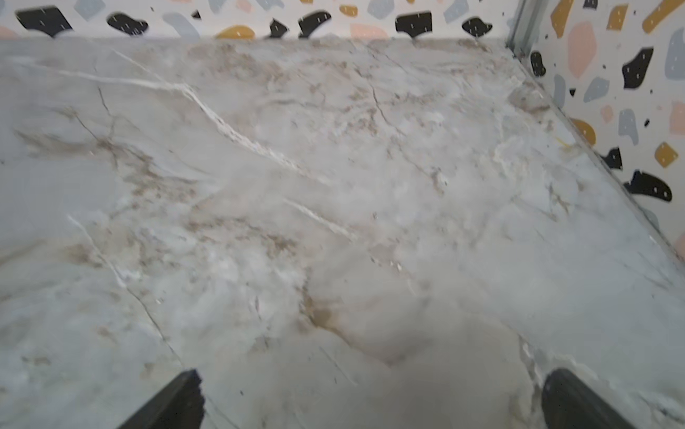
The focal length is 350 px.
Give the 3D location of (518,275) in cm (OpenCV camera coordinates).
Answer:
(12.7, 4.1, 24.6)

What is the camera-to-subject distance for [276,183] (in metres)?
0.304

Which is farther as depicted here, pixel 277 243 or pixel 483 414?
pixel 277 243

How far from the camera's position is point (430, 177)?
0.308 metres

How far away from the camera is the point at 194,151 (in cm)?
32.9

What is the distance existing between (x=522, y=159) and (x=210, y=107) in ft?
1.032

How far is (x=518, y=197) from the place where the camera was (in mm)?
291

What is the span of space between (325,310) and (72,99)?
344 millimetres

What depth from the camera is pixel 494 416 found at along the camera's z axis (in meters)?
0.194

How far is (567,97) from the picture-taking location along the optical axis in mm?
437

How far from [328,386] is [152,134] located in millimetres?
271

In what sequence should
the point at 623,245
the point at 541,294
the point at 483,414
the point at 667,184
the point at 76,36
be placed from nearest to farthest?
the point at 483,414 → the point at 541,294 → the point at 623,245 → the point at 667,184 → the point at 76,36

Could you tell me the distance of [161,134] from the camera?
1.130 feet

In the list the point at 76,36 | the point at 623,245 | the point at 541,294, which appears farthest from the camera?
the point at 76,36

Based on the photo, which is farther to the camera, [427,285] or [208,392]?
[427,285]

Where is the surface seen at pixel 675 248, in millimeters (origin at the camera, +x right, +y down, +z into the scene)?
(317, 30, 311)

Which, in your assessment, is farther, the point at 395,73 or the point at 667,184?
the point at 395,73

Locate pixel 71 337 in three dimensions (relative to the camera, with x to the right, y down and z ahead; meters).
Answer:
(-0.157, 0.066, 0.228)

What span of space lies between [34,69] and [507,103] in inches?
20.87

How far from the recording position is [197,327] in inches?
9.04

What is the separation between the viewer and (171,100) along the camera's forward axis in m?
0.379

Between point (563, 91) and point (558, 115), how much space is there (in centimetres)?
11.2

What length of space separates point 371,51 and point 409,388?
38.3 cm
